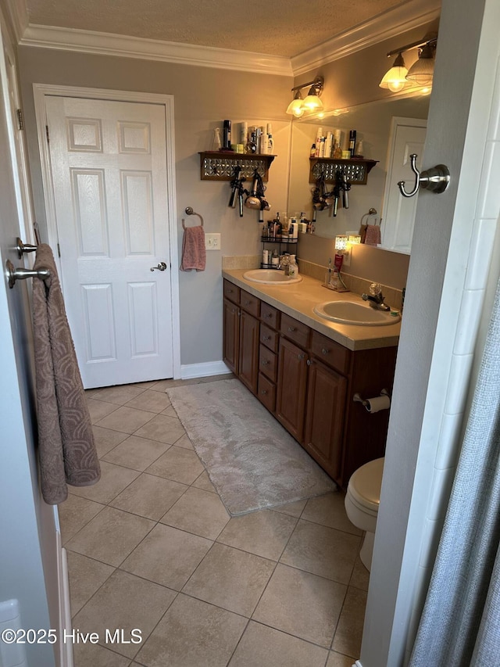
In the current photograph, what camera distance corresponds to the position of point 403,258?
2566 millimetres

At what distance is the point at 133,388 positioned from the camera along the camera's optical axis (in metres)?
3.68

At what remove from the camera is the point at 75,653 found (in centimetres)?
162

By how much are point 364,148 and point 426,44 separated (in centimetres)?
66

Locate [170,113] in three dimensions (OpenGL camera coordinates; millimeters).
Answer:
(-547, 1515, -3260)

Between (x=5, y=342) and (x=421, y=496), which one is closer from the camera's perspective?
(x=5, y=342)

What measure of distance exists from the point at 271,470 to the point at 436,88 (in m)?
2.08

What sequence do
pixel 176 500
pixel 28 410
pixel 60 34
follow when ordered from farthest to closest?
pixel 60 34 → pixel 176 500 → pixel 28 410

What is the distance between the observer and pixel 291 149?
11.9ft

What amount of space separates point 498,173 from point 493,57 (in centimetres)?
22

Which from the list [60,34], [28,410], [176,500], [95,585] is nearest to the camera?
[28,410]

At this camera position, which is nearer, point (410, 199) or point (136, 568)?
point (136, 568)

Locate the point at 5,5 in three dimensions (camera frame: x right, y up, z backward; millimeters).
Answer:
(-1094, 1466, -2111)

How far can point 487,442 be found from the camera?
1.00 meters

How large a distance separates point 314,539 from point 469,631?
107 centimetres

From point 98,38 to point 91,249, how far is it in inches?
52.1

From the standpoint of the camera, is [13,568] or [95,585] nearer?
[13,568]

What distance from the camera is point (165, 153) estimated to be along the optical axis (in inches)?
131

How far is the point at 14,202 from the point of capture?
4.75ft

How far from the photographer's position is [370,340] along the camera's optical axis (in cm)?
214

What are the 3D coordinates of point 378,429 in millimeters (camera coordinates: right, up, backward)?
(645, -482, -2371)

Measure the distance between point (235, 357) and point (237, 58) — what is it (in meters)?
2.13

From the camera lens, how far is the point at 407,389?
46.7 inches
